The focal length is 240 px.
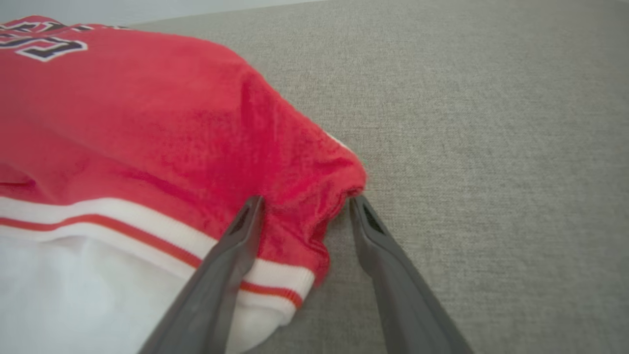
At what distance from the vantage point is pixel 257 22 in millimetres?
243

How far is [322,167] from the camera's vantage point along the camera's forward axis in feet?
0.34

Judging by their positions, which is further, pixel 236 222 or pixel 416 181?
pixel 416 181

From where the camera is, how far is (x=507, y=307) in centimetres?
8.7

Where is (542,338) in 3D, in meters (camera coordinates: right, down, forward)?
(0.080, 0.051, 0.081)

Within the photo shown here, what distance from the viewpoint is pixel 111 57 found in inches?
4.35

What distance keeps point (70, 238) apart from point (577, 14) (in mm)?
386

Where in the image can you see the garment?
(147,123)

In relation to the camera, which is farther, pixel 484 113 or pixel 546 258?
pixel 484 113

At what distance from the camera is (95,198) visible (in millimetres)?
95

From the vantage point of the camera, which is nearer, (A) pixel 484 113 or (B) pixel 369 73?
(A) pixel 484 113

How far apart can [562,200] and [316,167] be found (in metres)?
0.11

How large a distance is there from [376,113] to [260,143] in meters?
0.07

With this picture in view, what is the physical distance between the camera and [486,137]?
0.12 m

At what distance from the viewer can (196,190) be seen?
0.331 ft

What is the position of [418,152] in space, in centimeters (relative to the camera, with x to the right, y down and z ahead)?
(5.4, -2.2, 12.5)

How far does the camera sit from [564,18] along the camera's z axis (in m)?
0.19

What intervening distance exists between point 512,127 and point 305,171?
11.6 centimetres
